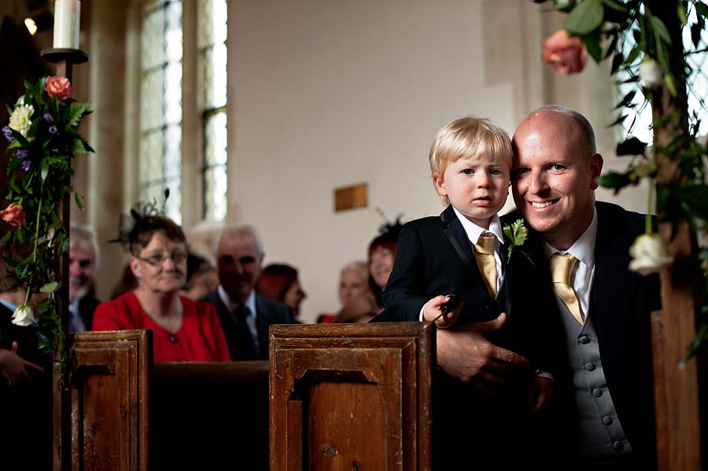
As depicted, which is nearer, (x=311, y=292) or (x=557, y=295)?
(x=557, y=295)

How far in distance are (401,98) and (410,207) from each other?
103 cm

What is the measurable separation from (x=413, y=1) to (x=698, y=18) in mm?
6097

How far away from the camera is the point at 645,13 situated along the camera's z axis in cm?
215

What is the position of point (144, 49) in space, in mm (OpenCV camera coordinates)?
(-2905, -2572, 12727)

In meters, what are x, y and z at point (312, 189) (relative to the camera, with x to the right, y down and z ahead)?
(-0.42, -0.47, 9.37)

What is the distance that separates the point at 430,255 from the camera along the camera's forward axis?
2848 mm

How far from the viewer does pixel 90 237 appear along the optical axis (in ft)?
18.6

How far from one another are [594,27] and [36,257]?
8.04 feet

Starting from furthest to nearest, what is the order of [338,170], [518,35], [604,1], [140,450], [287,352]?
[338,170] → [518,35] → [140,450] → [287,352] → [604,1]

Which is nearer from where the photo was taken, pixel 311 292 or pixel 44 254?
pixel 44 254

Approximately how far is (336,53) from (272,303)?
3.92 meters

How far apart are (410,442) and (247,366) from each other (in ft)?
6.11

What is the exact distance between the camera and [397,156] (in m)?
8.45

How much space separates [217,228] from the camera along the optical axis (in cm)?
1098

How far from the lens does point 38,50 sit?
29.1ft

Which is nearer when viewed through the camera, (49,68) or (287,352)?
(287,352)

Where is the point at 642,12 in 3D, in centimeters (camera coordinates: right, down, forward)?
(70, -54, 222)

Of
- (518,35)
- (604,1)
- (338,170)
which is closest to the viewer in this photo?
(604,1)

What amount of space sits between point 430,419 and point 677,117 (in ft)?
3.21

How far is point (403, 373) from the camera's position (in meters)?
2.47

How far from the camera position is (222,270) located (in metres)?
6.07

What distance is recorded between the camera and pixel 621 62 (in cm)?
237
